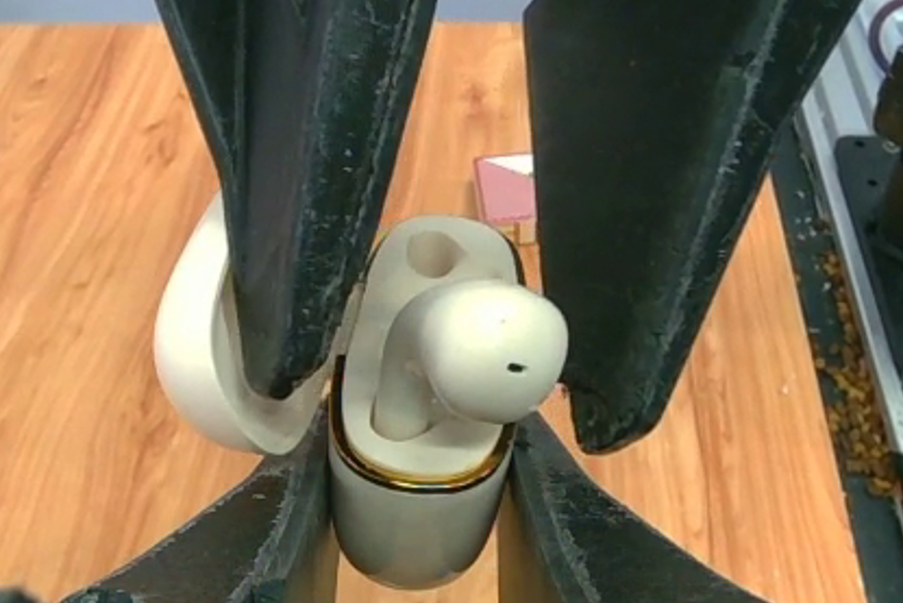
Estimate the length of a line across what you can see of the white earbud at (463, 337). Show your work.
True size ≈ 1.4 cm
Edges: (454, 283), (477, 421)
Size in pixels = sqrt((477 - 454)^2 + (421 - 283)^2) = 140 px
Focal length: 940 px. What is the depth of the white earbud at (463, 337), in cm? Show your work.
Distance = focal length * true size / size in pixels = 940 * 1.4 / 140 = 9.4 cm
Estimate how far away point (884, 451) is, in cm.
50.0
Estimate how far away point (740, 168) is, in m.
0.104
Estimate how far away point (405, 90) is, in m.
0.089
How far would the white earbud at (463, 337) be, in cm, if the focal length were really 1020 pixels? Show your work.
Distance = focal length * true size / size in pixels = 1020 * 1.4 / 140 = 10.2 cm
